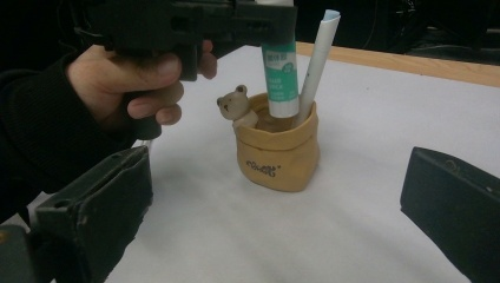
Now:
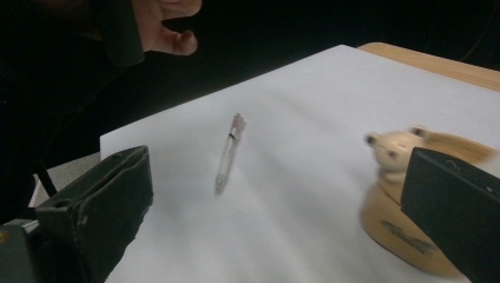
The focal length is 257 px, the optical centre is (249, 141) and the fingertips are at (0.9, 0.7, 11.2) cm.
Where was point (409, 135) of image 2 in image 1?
[236, 92]
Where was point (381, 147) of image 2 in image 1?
[222, 105]
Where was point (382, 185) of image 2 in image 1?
[235, 133]
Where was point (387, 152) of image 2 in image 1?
[223, 106]
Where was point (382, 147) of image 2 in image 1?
[222, 104]
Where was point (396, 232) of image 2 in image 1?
[254, 166]
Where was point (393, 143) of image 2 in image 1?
[226, 99]
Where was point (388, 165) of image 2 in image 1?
[227, 116]
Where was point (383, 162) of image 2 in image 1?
[224, 114]
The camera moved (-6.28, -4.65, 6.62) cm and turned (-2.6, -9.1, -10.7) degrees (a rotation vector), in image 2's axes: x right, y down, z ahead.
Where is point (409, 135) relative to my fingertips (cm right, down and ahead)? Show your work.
In image 1: (236, 92)
Lens distortion: small
With the camera's turn undone = (236, 92) rotated by (2.6, 9.1, 10.7) degrees = (287, 82)
Disparity in x = 287 − 409 = -122 px
Pixels from centre = 287 − 249 = 38 px
Depth = (focal length × move right − pixels from centre × move ahead) ÷ disparity = (257 × (-6.28) − 38 × 6.62) ÷ (-122) = (-1613.96 − 251.56) ÷ (-122) = -1865.52 ÷ (-122) = 15.3 cm
Right of the camera = (x − centre x) × depth ÷ focal length = (409 − 249) × 15.3 ÷ 257 = 9.5 cm
Down from the camera = (y − centre y) × depth ÷ focal length = (135 − 141) × 15.3 ÷ 257 = -0.4 cm
Offset = (right, down, depth) − fingertips = (9.5, -0.4, 15.3) − (0.9, 0.7, 11.2) = (8.6, -1.1, 4.1) cm
Between the fingers? no
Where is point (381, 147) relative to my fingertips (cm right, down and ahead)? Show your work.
In image 1: (222, 105)
Lens distortion: small
With the camera's turn undone = (222, 105) rotated by (2.6, 9.1, 10.7) degrees = (271, 93)
Disparity in x = 271 − 381 = -110 px
Pixels from centre = 271 − 249 = 22 px
Depth = (focal length × move right − pixels from centre × move ahead) ÷ disparity = (257 × (-6.28) − 22 × 6.62) ÷ (-110) = (-1613.96 − 145.64) ÷ (-110) = -1759.6 ÷ (-110) = 16.0 cm
Right of the camera = (x − centre x) × depth ÷ focal length = (381 − 249) × 16.0 ÷ 257 = 8.2 cm
Down from the camera = (y − centre y) × depth ÷ focal length = (147 − 141) × 16.0 ÷ 257 = 0.4 cm
Offset = (right, down, depth) − fingertips = (8.2, 0.4, 16.0) − (0.9, 0.7, 11.2) = (7.3, -0.3, 4.8) cm
Between the fingers? no
